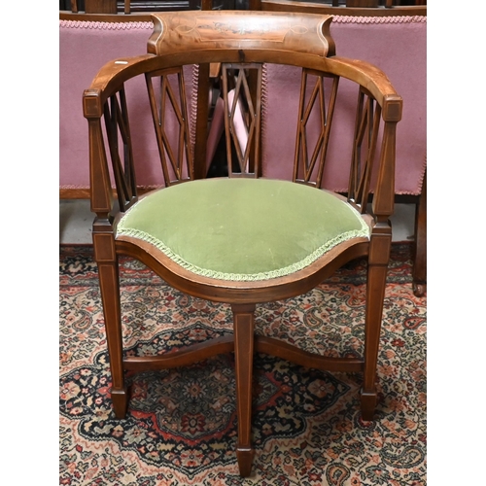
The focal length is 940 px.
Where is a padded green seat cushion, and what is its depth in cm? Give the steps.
Pixel: (243, 226)
Edges: (119, 225), (367, 228)
Apparent size = sqrt((367 - 119)^2 + (228 - 225)^2) = 248 px
Real size: about 45.1 cm
Distance = focal length * real size / apparent size = 940 * 45.1 / 248 = 170.9 cm
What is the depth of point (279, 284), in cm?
161.0
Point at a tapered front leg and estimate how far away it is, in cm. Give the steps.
Pixel: (374, 318)
Edges: (366, 419), (380, 234)
Apparent size = sqrt((380 - 366)^2 + (419 - 234)^2) = 186 px
Real size: about 35.9 cm
Distance = focal length * real size / apparent size = 940 * 35.9 / 186 = 181.4 cm
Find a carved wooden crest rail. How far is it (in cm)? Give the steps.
Pixel: (242, 32)
Edges: (155, 30), (329, 34)
Apparent size = sqrt((329 - 155)^2 + (34 - 30)^2) = 174 px
Real size: about 35.3 cm
Distance = focal length * real size / apparent size = 940 * 35.3 / 174 = 190.7 cm
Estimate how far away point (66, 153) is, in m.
2.189
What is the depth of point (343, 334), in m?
2.189
